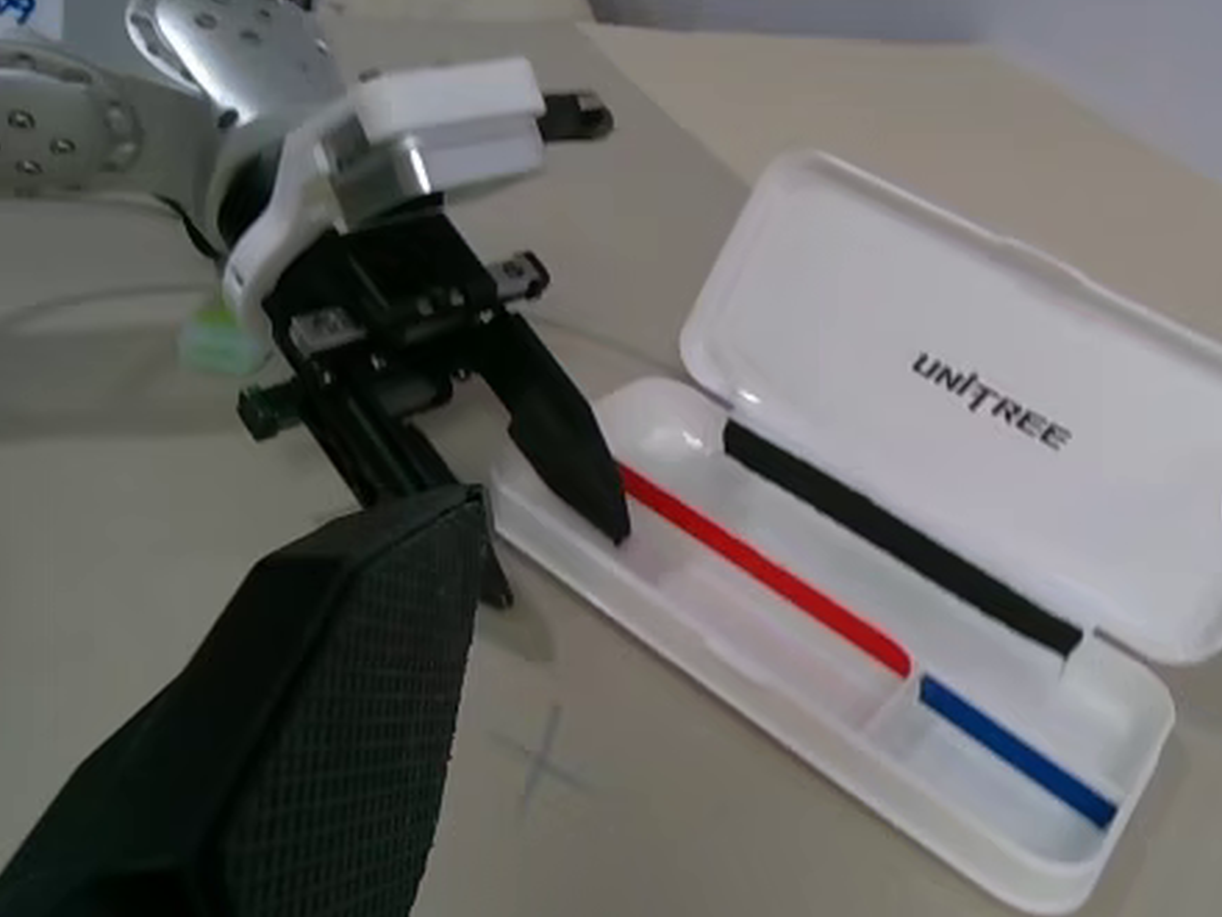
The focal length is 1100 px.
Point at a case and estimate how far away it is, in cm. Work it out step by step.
Position in the image: (1042, 437)
Edge pixels: (763, 728), (1037, 250)
Apparent span = √((1037 - 763)² + (728 - 250)²) = 551 px
Physical span ≈ 15.7 cm
Depth = focal length · physical span / apparent span = 1100 · 15.7 / 551 = 31.3 cm
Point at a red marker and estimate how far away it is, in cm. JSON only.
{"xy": [640, 487], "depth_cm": 33.5}
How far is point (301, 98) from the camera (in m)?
0.30
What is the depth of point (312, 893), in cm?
6.5
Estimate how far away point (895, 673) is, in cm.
30.1
